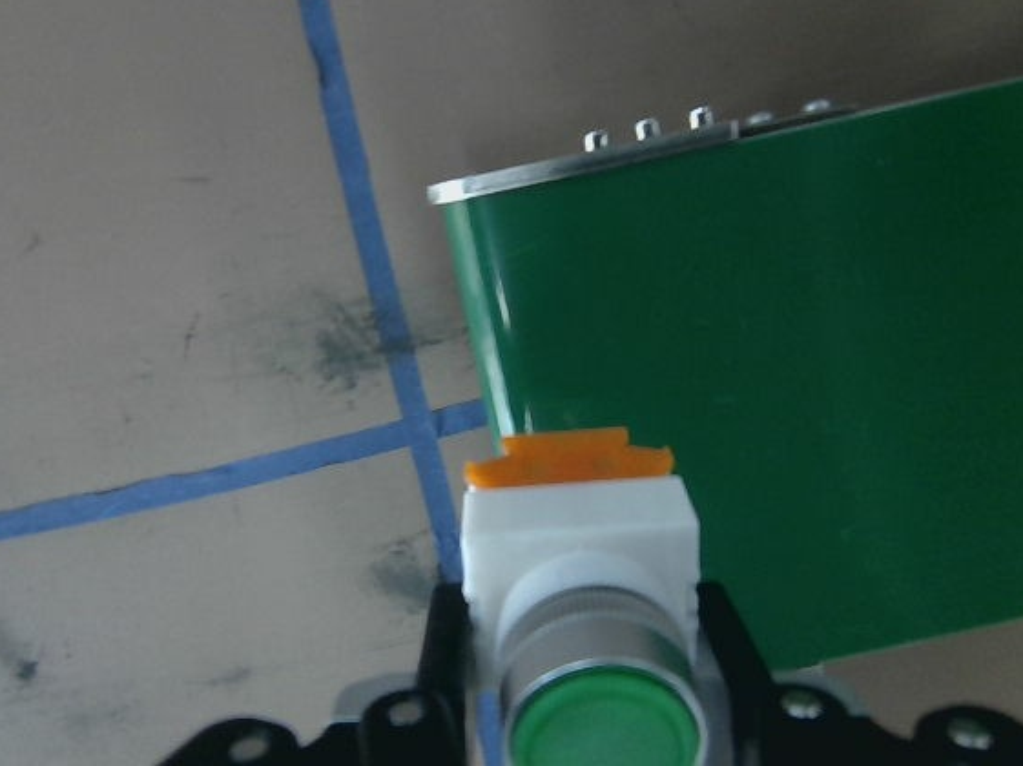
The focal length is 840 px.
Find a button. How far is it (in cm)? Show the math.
Location: (575, 569)
Edge pixels: (467, 614), (696, 594)
Span in pixels = √((696 - 467)² + (614 - 594)²) = 230 px
Physical span ≈ 3.6 cm
Depth = focal length × physical span / span in pixels = 840 × 3.6 / 230 = 13.1 cm
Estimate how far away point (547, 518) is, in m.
0.130
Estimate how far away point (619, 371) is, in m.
0.229
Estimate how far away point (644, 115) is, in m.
0.288
